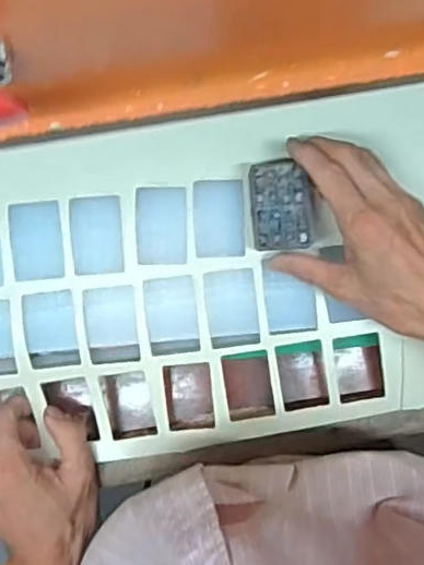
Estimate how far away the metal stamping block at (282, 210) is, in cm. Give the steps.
Edges: (282, 158), (282, 250)
True size ≈ 6.7 cm
Size in the image = 250 − 158 = 92 px
Focal length ≈ 660 px
Depth = focal length × true size / size in the image = 660 × 6.7 / 92 = 48.1 cm
